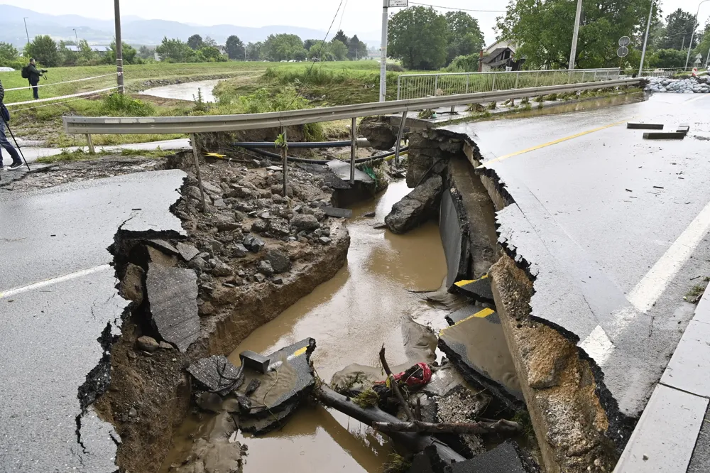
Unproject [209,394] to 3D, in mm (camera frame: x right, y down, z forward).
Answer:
(-1468, 1597, 4730)

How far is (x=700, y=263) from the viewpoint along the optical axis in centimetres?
419

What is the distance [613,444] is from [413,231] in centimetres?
826

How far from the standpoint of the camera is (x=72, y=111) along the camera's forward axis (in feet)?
42.8

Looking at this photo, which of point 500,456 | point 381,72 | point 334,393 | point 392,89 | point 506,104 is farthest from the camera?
point 392,89

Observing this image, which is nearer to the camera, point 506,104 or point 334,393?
point 334,393

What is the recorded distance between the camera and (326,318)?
6.85 metres

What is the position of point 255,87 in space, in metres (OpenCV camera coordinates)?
(-6.37, -9.50, 29.88)

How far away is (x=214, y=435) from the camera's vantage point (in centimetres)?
445

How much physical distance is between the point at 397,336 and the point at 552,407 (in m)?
3.52

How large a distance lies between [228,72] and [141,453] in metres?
51.8

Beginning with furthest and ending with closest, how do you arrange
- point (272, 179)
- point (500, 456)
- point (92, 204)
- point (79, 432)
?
1. point (272, 179)
2. point (92, 204)
3. point (500, 456)
4. point (79, 432)

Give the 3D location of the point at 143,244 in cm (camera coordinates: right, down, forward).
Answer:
(-236, 9, 523)

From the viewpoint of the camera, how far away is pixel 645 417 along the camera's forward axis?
2461mm

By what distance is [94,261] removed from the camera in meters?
4.66

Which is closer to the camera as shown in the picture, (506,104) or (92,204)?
(92,204)

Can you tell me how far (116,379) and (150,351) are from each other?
2.13ft

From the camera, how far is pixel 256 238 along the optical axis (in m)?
7.02

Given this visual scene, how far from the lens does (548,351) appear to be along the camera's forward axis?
133 inches

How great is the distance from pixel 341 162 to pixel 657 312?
9.76 meters

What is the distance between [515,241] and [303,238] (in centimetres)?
389

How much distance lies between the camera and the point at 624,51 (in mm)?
25453

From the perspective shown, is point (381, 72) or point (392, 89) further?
point (392, 89)
